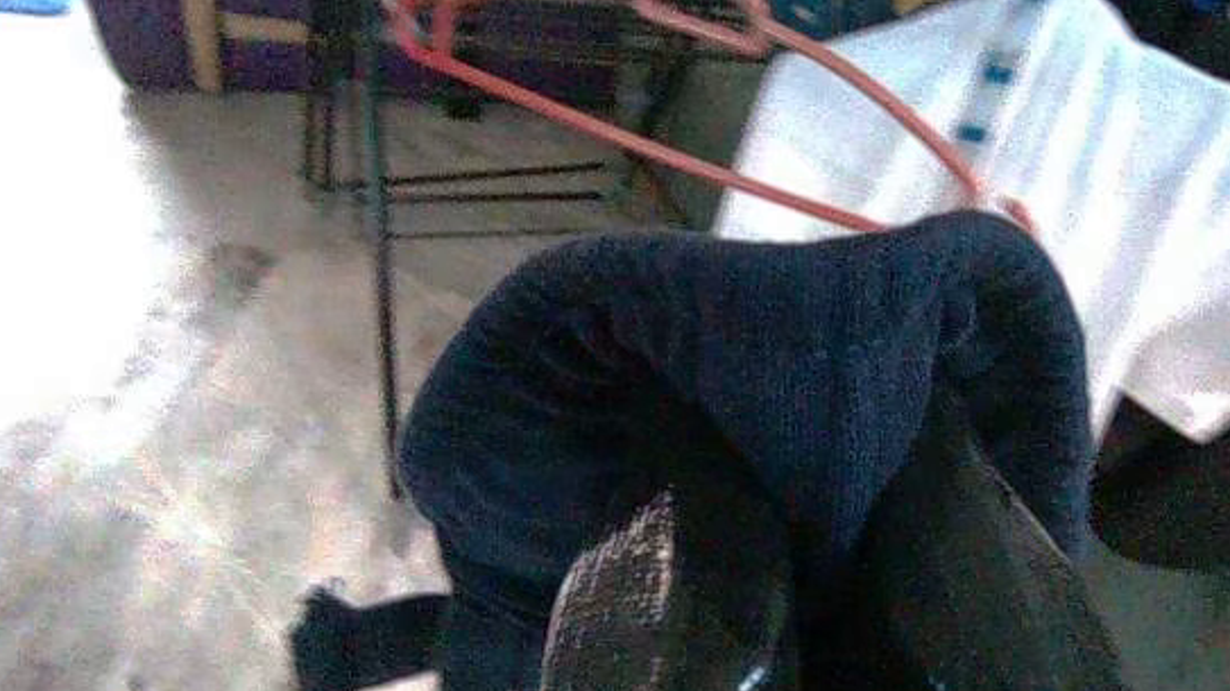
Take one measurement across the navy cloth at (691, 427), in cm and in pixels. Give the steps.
Physical size ≈ 7.2 cm
Edges: (402, 446), (1085, 402)
Size in the image = √((1085 - 402)² + (446 - 402)²) = 684 px
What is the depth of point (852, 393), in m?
0.067
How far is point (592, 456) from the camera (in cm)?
9.3
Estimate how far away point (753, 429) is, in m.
0.067
